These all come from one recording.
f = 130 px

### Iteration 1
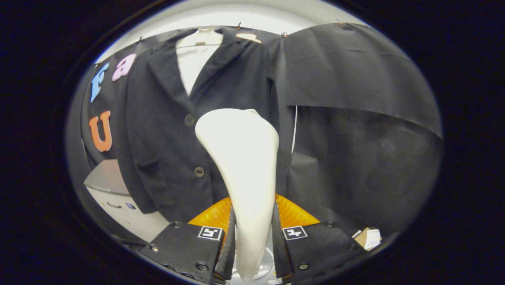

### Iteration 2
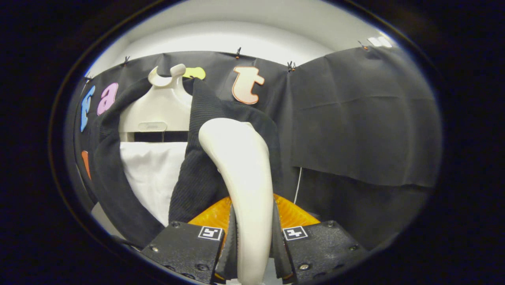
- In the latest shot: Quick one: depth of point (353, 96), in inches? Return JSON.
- {"value_in": 14.3}
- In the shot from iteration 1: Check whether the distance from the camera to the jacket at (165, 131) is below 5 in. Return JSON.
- {"value": false}
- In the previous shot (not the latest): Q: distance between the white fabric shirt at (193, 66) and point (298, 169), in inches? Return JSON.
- {"value_in": 36.8}
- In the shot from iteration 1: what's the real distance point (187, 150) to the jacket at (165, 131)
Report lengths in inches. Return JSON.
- {"value_in": 2.7}
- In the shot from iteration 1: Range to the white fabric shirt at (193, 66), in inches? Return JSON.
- {"value_in": 8.2}
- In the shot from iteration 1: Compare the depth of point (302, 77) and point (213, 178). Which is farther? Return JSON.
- {"value": "point (302, 77)"}
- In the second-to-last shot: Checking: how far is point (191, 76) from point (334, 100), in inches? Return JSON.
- {"value_in": 23.9}
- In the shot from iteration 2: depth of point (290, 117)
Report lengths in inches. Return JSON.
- {"value_in": 30.3}
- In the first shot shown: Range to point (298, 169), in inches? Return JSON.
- {"value_in": 35.7}
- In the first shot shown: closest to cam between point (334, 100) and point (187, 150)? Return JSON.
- {"value": "point (187, 150)"}
